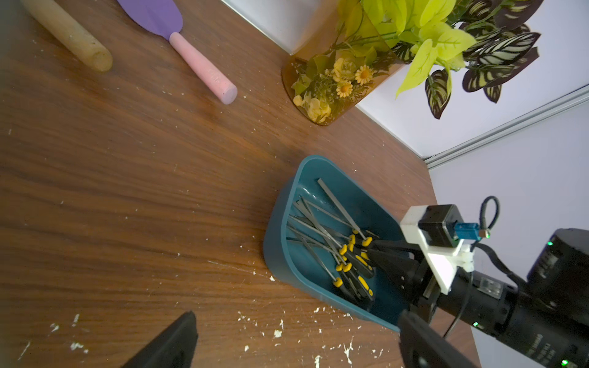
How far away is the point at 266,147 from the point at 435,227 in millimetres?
237

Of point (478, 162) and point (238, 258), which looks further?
point (478, 162)

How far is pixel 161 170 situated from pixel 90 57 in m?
0.104

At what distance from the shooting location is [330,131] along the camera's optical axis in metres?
0.439

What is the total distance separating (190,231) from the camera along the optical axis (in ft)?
0.717

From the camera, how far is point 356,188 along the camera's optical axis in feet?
1.047

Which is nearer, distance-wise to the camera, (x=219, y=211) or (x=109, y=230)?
(x=109, y=230)

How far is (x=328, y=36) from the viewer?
31.6 centimetres

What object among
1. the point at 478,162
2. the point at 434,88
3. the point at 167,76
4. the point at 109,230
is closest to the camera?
the point at 109,230

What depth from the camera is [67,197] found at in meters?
0.172

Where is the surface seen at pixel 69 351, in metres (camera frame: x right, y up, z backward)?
(-0.162, -0.101, -0.147)

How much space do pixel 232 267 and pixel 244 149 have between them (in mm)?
150

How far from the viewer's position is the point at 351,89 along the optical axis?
13.32 inches

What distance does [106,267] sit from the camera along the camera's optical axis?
6.78 inches

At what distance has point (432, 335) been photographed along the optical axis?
0.243ft

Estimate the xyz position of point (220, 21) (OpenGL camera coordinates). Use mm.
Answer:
(-124, 277, -342)

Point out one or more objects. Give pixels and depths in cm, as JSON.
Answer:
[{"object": "files", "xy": [321, 229], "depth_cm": 31.5}]

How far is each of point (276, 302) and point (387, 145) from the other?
1.732ft
